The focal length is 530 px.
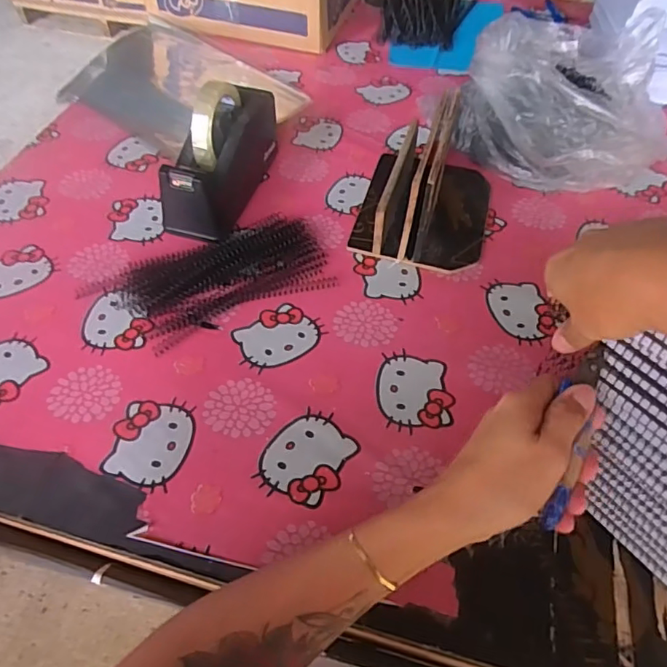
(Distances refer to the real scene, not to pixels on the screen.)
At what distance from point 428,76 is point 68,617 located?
4.468ft

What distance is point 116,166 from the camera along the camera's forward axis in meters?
0.745

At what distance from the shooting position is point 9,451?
47.3cm

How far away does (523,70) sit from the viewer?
0.681 meters

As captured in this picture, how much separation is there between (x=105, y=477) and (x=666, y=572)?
0.463 m

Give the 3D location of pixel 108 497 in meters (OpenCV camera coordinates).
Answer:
(-0.192, 0.140, 0.450)

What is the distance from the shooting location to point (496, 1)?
110.8 cm

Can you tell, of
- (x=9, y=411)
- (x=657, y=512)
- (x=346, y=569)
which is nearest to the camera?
(x=346, y=569)

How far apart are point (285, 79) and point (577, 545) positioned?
81.4cm

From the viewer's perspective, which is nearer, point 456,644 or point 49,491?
point 456,644

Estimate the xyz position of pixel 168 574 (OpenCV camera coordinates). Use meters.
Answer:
(-0.133, 0.194, 0.425)

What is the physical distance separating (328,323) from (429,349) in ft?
0.362

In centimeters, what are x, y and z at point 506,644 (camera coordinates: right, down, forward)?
(12.9, 23.2, 39.5)

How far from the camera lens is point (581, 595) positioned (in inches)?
16.39

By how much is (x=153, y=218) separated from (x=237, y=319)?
0.209 meters

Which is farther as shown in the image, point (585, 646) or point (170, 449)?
point (170, 449)

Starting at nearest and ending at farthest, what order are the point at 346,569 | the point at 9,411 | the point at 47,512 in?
the point at 346,569, the point at 47,512, the point at 9,411

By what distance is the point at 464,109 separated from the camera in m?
0.752

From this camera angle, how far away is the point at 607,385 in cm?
36.6

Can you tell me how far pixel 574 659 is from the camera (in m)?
0.391

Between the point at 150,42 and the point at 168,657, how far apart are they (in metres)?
1.142

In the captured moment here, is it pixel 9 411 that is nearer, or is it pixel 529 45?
pixel 9 411

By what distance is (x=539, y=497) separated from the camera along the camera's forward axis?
1.012ft
